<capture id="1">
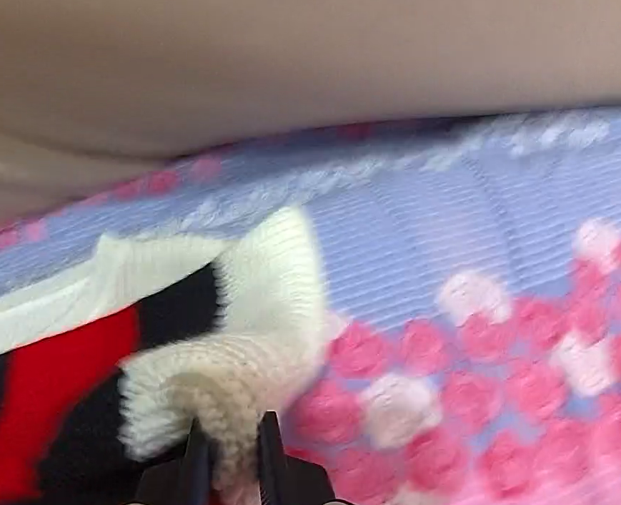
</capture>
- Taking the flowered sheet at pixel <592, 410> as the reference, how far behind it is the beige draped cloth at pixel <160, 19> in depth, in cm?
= 7.3
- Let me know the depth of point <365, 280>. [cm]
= 26.4
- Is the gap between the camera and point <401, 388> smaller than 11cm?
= Nope
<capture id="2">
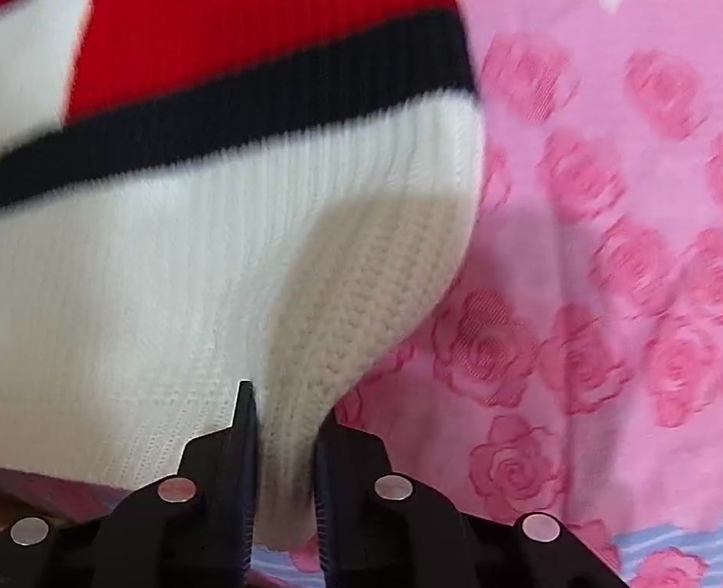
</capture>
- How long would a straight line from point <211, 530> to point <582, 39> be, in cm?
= 21.2
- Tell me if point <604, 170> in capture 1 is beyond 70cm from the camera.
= Nope
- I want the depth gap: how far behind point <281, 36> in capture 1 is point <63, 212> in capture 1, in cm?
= 13.1
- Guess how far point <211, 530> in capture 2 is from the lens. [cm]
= 7.2
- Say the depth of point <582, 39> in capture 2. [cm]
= 16.9
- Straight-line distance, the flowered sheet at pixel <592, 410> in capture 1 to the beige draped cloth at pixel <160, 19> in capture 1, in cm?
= 33.7
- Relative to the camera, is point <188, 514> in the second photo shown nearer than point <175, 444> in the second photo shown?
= Yep
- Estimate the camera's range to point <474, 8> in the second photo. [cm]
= 18.2
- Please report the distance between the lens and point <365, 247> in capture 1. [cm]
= 28.1
